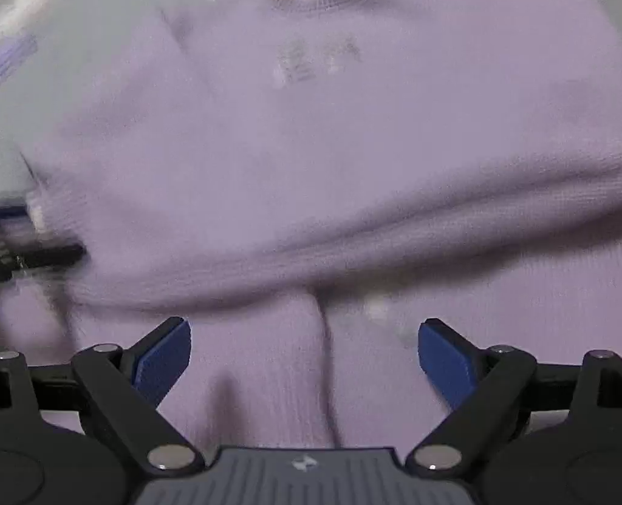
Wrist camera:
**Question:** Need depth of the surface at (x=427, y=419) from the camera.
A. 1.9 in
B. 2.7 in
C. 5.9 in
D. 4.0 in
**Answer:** C

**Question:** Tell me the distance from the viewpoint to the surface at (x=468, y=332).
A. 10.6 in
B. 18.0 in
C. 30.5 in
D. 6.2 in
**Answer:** D

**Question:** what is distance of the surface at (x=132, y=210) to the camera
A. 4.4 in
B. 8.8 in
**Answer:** B

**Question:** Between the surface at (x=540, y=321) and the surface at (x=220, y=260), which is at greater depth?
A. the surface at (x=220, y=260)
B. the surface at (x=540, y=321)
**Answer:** A

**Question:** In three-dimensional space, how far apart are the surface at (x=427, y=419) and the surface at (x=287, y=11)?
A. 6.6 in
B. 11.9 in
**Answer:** B

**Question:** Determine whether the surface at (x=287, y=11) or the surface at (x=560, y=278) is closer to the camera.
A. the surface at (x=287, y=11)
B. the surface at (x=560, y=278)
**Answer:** B

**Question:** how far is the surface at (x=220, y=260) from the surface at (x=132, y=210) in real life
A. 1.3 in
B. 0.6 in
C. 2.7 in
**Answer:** C

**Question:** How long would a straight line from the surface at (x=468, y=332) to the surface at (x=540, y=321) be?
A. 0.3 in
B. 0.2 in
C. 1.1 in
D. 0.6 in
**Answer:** C

